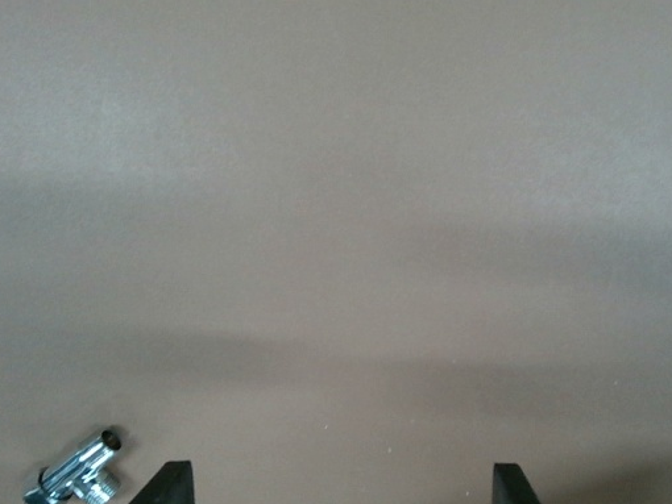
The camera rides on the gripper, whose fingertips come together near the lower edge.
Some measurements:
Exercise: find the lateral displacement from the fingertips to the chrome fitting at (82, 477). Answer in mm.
162 millimeters left
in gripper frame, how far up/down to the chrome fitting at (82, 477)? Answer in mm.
54 millimeters down
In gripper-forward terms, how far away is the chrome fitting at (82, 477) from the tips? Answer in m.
0.129 meters
